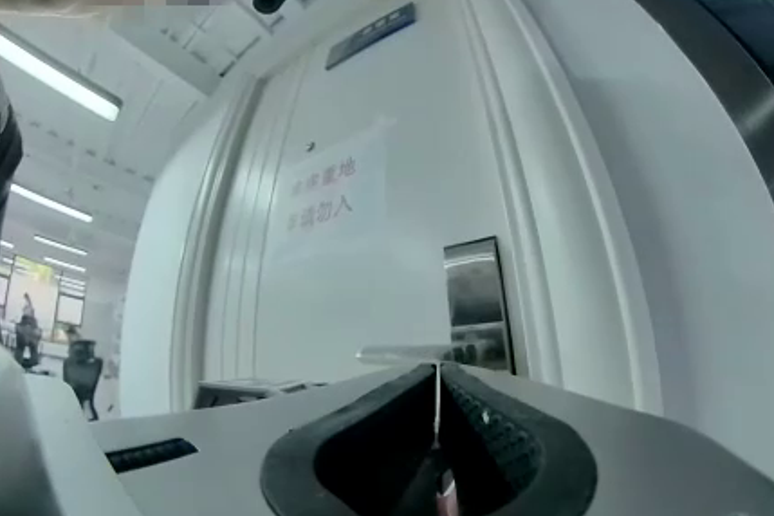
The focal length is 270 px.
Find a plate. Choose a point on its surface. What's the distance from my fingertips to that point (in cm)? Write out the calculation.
Where the fingertips would meet: pixel (410, 361), depth ≈ 10.7 cm
Plate: pixel (475, 298), depth ≈ 29.3 cm
Forward = object depth − fingertip depth = 29.3 − 10.7 = 18.6 cm
Right of the fingertips ≈ 6.0 cm
Down from the fingertips ≈ 2.0 cm
Distance = √(forward² + right² + down²) = √(18.6² + 6.0² + 2.0²) = 19.6 cm
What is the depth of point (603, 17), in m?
0.30
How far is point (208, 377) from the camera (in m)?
0.48
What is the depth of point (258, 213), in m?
0.55
